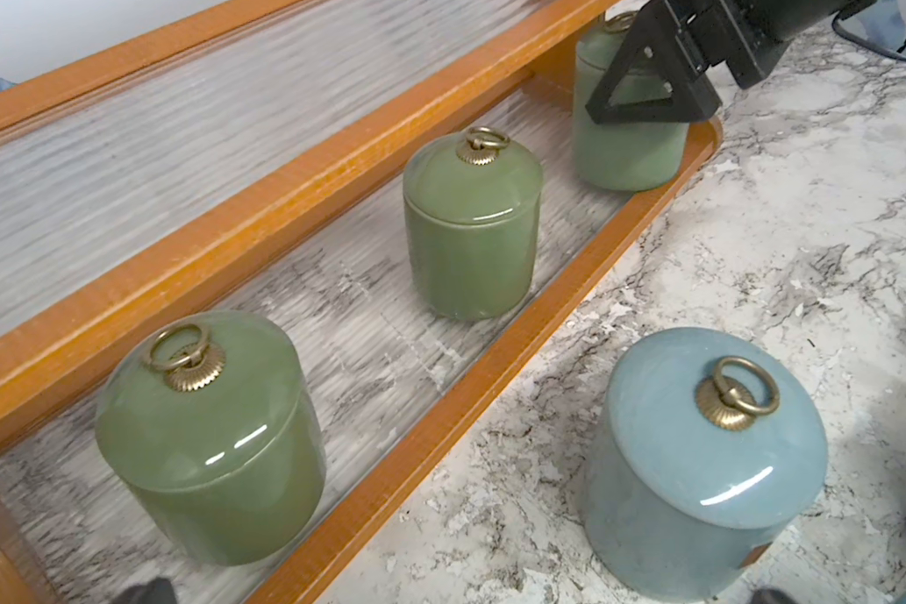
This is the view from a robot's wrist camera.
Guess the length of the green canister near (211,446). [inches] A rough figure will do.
Maybe 4 inches.

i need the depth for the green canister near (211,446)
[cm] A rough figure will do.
It's 20 centimeters away.

